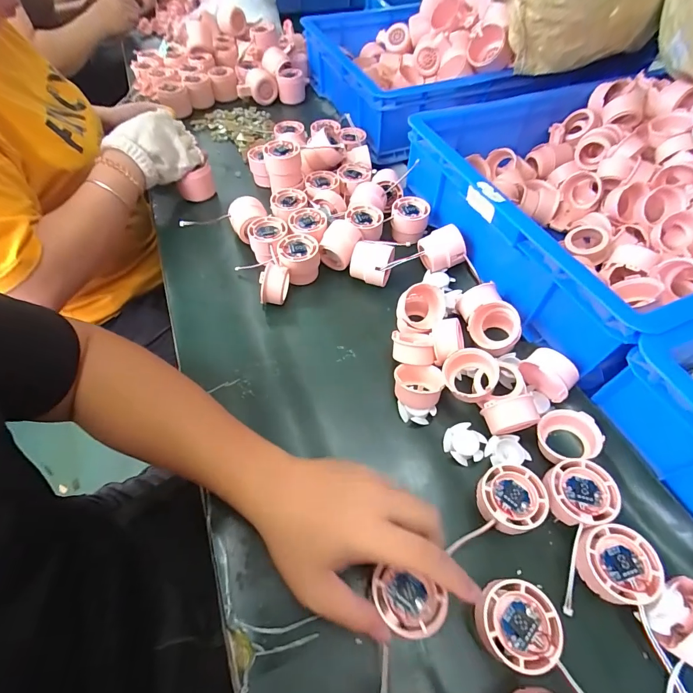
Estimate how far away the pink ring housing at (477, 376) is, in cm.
38.2
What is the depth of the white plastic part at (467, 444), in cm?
37.2
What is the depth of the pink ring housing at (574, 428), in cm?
36.4
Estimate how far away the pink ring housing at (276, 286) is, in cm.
47.3
